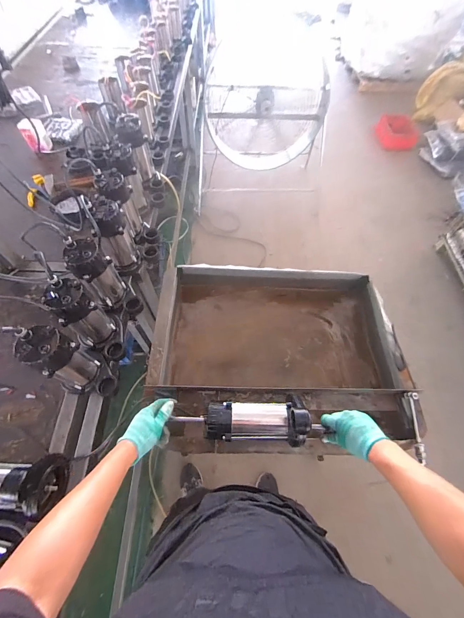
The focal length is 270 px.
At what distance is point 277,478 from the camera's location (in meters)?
1.324

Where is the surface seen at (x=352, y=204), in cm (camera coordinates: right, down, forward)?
(99.5, -86.4, 223.4)

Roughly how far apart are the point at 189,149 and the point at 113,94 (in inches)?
40.63

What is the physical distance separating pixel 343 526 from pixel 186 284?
1.320 metres

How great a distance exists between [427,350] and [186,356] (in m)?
1.590

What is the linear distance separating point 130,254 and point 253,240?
1.413 m

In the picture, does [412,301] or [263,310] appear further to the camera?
[412,301]

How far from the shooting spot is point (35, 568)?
32.1cm

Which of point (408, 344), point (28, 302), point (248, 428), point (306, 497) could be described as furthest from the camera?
point (408, 344)

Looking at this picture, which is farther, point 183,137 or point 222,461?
point 183,137

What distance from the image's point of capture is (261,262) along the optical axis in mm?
1884

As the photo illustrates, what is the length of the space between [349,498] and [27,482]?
1.317 m

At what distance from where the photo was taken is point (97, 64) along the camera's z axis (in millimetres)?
1593

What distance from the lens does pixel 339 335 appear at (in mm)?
963

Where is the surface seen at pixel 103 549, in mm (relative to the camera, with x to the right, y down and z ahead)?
(-491, 919, 1009)

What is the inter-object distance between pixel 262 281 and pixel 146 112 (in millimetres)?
890

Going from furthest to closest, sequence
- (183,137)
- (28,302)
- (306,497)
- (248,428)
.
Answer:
(183,137) > (306,497) > (28,302) > (248,428)

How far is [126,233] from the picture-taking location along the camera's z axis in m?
0.818

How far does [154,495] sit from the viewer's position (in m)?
1.220

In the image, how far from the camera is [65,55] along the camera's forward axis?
1611 mm

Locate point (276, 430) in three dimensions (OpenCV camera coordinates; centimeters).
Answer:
(10.3, 28.2, 61.6)

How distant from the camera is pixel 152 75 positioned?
130.8 cm

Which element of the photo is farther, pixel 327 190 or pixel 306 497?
pixel 327 190
